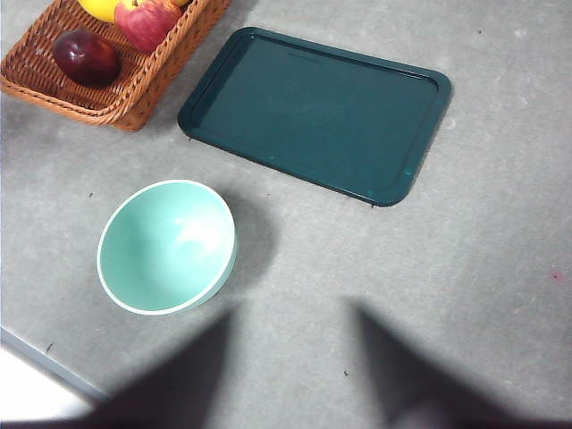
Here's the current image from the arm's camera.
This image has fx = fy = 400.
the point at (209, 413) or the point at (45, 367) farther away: the point at (45, 367)
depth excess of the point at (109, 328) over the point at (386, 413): 296 mm
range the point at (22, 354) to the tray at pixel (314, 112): 374 mm
